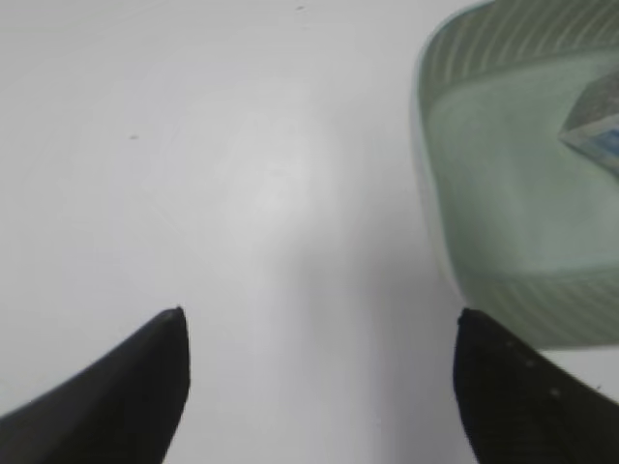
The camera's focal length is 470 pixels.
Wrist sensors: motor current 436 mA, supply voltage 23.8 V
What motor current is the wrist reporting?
436 mA

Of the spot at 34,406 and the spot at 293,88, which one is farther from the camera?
The spot at 293,88 is more distant.

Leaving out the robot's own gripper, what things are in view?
A pale green container with ridged sides sits on a white surface, with part of a small grey and blue object inside it.

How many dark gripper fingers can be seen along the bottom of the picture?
There are two dark gripper fingers.

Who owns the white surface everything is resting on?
I can't tell from the photo who owns it.

